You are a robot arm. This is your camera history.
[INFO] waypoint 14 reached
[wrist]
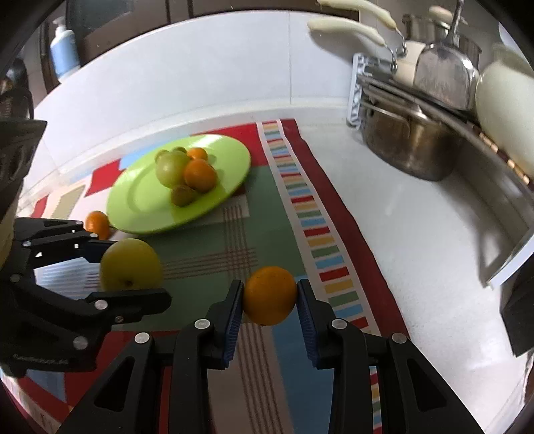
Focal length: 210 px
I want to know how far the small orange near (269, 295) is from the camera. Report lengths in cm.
10.3
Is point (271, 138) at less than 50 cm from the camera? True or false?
true
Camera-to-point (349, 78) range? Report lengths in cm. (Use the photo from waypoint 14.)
31.6
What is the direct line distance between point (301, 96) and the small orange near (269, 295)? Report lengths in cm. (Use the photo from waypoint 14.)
38.6
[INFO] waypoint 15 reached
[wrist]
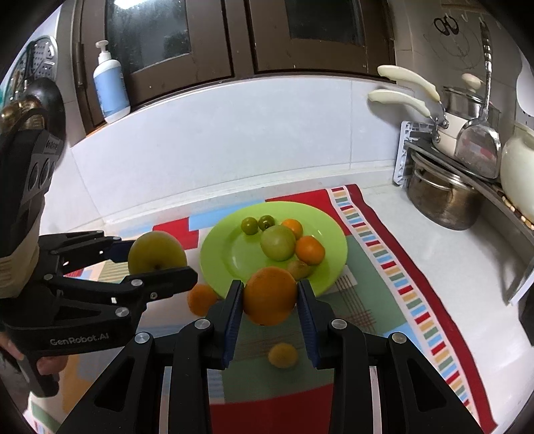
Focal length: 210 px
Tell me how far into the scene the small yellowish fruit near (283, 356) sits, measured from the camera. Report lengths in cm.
17.5
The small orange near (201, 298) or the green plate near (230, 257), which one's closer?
small orange
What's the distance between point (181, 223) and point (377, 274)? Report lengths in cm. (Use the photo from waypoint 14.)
19.5
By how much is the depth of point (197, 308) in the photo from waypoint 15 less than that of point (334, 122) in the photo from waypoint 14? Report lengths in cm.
15.5
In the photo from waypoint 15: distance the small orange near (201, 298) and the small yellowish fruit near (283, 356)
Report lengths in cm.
11.5
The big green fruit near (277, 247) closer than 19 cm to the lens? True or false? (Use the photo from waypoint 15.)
false
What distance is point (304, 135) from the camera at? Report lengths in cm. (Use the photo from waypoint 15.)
36.2
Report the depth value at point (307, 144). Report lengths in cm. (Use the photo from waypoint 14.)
31.1
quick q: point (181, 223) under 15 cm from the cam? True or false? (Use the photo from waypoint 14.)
false
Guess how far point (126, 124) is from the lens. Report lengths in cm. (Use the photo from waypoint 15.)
27.1
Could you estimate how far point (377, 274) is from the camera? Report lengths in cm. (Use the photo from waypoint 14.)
17.0
